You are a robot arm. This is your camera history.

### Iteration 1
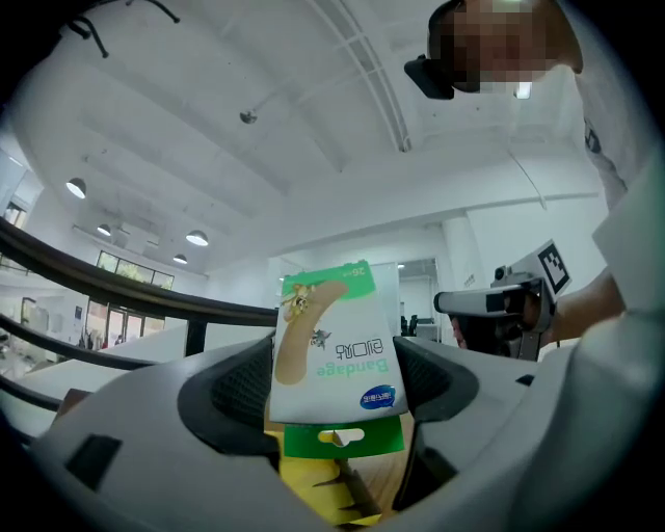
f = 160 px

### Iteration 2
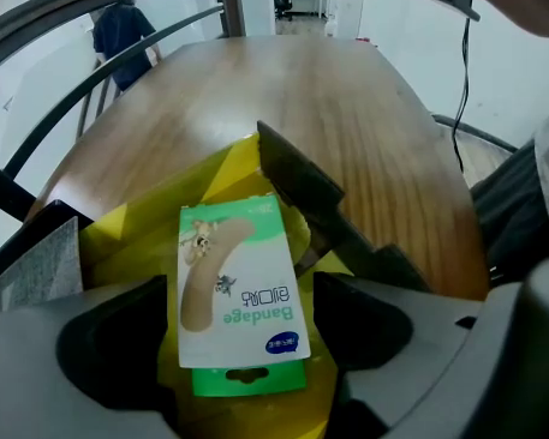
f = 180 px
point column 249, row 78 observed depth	25 centimetres.
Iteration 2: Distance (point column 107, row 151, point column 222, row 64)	28 centimetres.
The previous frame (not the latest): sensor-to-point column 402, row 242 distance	439 centimetres.
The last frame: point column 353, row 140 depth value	19 centimetres.
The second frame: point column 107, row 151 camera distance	18 centimetres.
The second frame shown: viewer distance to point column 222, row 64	28 centimetres.
